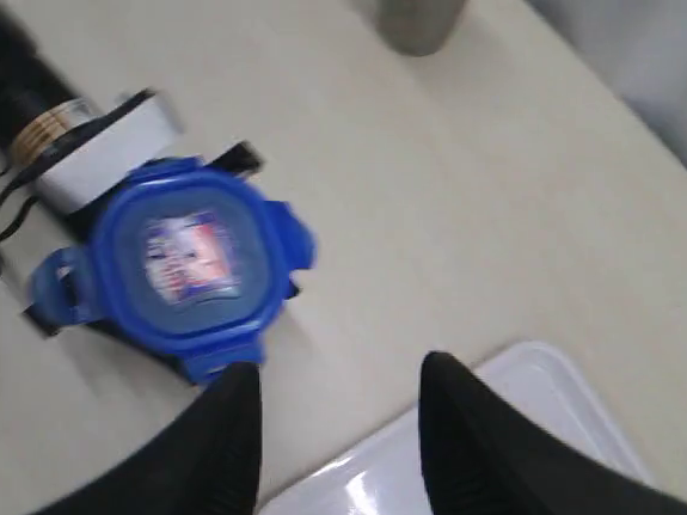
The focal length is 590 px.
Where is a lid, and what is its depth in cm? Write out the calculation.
Position in the image: (191, 265)
Edge pixels: (169, 163), (208, 350)
Span in pixels = √((208 - 169)² + (350 - 163)²) = 191 px
True span ≈ 9.5 cm
Depth = focal length · true span / span in pixels = 590 · 9.5 / 191 = 29.3 cm
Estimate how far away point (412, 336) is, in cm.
45.8
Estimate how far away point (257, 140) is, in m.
0.50
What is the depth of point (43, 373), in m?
0.42
